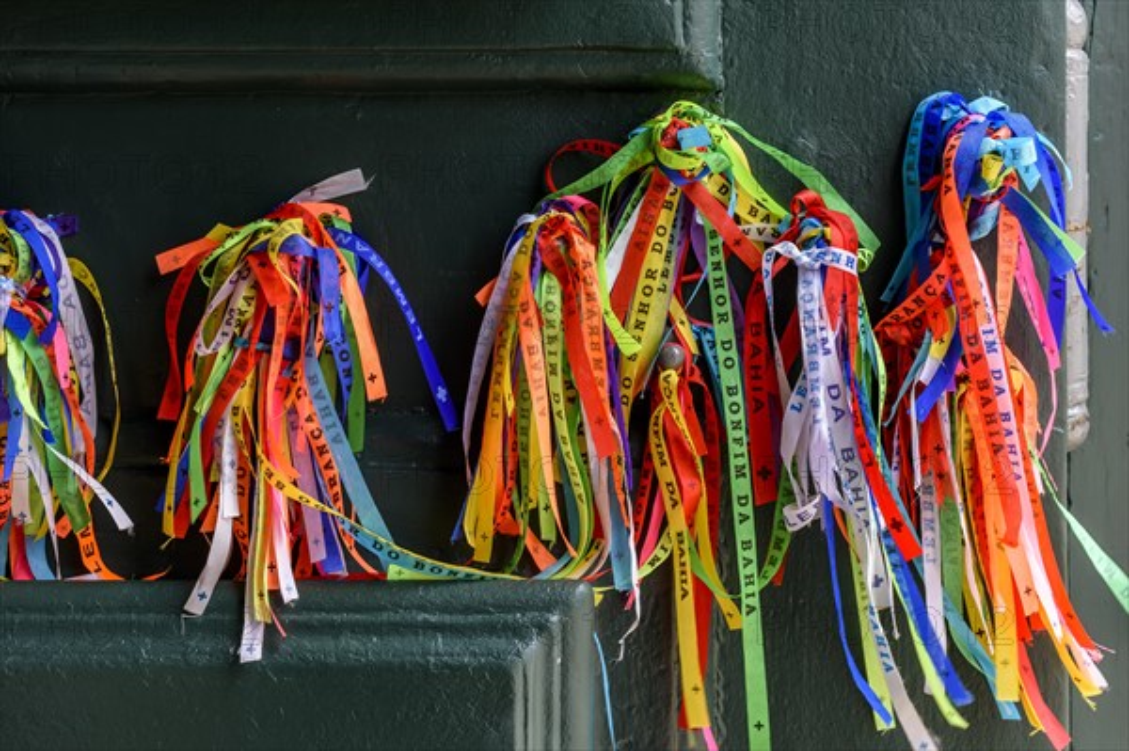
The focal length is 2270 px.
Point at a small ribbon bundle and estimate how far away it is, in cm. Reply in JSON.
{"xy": [279, 401], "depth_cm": 112.0}
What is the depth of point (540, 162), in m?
1.147
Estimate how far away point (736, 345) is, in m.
1.141
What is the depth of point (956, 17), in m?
1.143
